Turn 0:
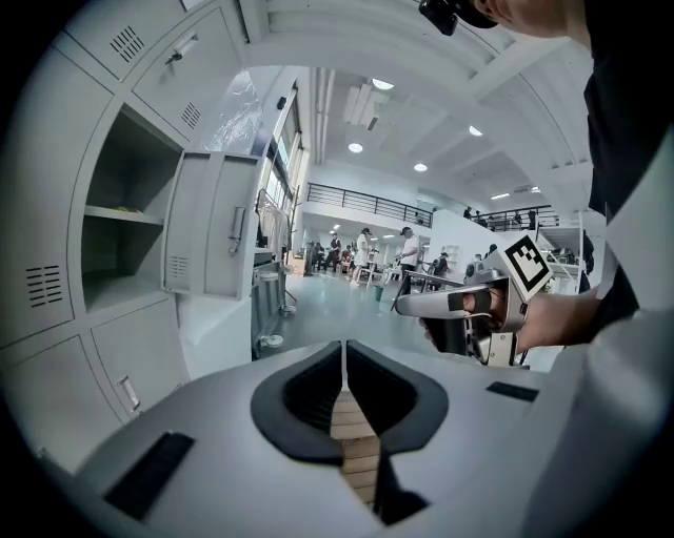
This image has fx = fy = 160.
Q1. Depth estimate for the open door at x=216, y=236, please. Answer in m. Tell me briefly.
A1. I'd estimate 0.37 m.

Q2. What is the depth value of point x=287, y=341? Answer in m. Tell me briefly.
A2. It's 1.33 m away.

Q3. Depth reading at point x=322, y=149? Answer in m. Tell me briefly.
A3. Approximately 4.68 m.

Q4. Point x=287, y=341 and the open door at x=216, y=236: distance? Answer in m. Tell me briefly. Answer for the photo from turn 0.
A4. Around 1.24 m, point to point.

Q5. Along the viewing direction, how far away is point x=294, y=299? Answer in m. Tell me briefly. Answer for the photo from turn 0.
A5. 2.38 m or so.

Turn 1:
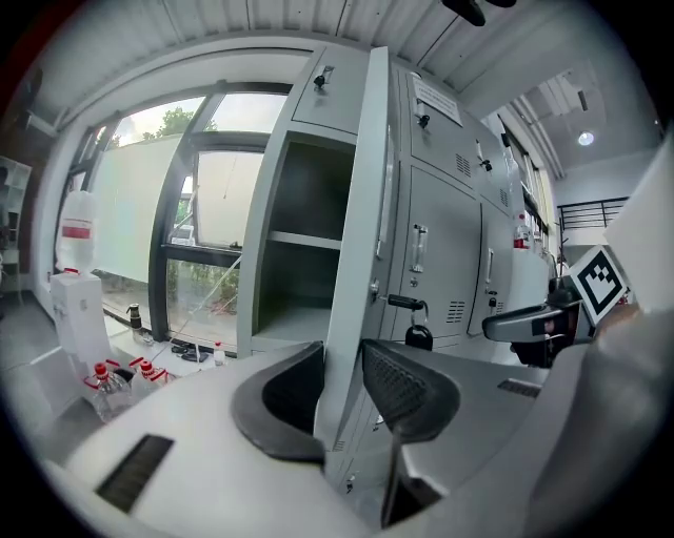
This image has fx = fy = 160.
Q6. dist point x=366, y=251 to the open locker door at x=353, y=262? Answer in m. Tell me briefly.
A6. Somewhere around 0.01 m.

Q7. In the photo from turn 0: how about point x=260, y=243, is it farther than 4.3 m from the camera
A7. Nope.

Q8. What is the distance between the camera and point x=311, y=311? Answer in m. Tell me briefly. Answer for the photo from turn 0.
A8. I'd estimate 2.13 m.

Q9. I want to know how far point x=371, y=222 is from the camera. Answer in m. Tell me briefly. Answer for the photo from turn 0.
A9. 5.31 m from the camera.

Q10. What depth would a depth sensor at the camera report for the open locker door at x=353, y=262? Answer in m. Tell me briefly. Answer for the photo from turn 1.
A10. Estimated at 0.09 m.

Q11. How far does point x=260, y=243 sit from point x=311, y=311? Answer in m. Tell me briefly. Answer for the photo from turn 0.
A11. I'd say 1.12 m.

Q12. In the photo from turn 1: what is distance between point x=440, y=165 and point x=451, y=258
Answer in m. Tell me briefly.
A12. Best guess: 0.25 m.

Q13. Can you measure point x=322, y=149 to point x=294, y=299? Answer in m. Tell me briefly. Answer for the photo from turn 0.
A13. roughly 5.10 m

